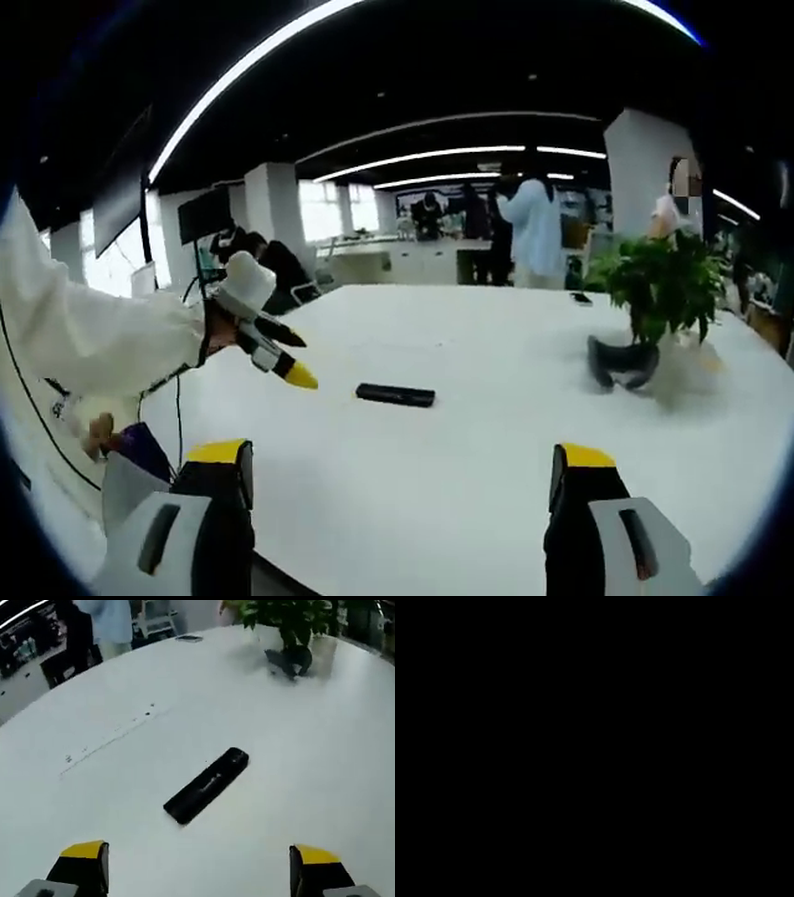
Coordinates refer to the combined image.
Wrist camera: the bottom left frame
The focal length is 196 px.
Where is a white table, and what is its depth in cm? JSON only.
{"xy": [322, 769], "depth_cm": 28.5}
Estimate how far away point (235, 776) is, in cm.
29.1
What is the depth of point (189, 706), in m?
0.43
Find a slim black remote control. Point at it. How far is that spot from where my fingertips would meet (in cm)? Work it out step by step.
Where the fingertips would meet: at (197, 821), depth: about 12.4 cm
Slim black remote control: at (207, 784), depth: about 27.2 cm
Forward = object depth - fingertip depth = 27.2 - 12.4 = 14.8 cm
Right of the fingertips: about 1.1 cm
Down from the fingertips: about 0.4 cm
Straight-line distance = sqrt(forward^2 + right^2 + down^2) = sqrt(14.8^2 + 1.1^2 + 0.4^2) = 14.8 cm
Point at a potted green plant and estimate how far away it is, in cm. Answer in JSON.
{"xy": [289, 612], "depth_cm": 44.2}
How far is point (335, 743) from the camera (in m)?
0.33
